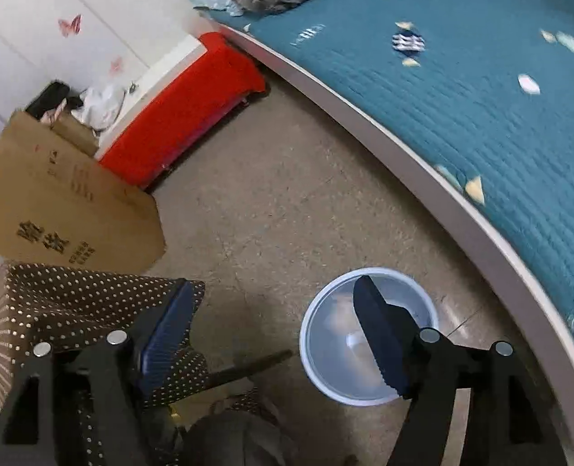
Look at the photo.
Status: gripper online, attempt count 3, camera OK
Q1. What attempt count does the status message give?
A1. 3 attempts

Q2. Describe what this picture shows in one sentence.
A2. A black gripper is held above a brownish floor with a round whitish tub on it, between a blue patterned bed-like surface and a dark dotted fabric, with a cardboard box and a red item further back.

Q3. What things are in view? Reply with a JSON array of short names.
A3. ["round whitish tub", "blue patterned bed covering", "cardboard box", "red item", "dark dotted fabric", "black gripper fingers", "floor"]

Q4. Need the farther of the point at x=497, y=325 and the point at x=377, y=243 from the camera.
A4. The point at x=377, y=243

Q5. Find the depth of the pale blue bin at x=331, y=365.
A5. Roughly 0.554m

